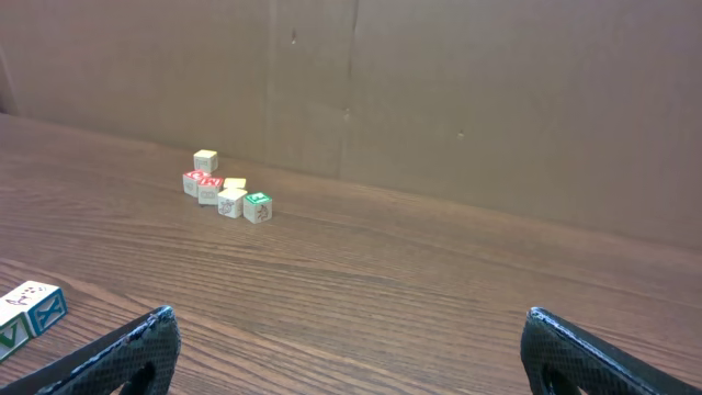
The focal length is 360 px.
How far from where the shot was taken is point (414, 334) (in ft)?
1.109

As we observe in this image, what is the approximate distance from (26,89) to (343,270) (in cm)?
86.1

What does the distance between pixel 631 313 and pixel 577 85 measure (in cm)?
30.8

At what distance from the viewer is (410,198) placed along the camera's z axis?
61.3 cm

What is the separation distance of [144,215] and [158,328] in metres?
0.452

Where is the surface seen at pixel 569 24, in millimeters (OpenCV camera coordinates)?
(300, -231, 476)

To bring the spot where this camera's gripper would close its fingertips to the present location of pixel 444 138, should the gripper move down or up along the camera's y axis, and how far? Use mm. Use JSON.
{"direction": "up", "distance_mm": 128}

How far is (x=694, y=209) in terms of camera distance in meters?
0.524

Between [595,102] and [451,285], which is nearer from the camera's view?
[451,285]

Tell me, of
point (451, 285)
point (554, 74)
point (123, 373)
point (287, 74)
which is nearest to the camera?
point (123, 373)

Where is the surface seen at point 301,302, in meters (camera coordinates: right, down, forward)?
(-0.047, 0.108, 0.361)

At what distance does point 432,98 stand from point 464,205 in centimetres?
18.9

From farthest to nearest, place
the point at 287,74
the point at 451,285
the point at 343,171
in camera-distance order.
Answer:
the point at 343,171 > the point at 287,74 > the point at 451,285

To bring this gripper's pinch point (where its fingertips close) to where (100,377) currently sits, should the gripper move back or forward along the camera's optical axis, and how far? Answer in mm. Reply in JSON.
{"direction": "back", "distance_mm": 29}

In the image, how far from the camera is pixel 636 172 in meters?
0.524

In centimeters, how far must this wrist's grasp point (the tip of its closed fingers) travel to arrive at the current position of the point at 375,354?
24.2

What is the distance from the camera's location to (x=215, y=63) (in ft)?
2.074

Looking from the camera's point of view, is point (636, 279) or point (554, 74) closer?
point (636, 279)

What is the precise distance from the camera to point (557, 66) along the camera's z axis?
49.8 cm

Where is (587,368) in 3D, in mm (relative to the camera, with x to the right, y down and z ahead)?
(47, 34, 69)

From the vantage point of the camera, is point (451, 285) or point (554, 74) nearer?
point (451, 285)

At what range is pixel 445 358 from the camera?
1.035 feet

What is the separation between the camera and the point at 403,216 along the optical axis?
21.57 inches

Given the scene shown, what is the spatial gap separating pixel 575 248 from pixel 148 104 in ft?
2.611

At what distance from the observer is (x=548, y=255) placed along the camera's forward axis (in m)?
0.491

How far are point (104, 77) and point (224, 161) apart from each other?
12.30 inches

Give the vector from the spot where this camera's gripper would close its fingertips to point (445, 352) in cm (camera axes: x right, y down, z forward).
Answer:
(8.9, 10.8, 22.7)
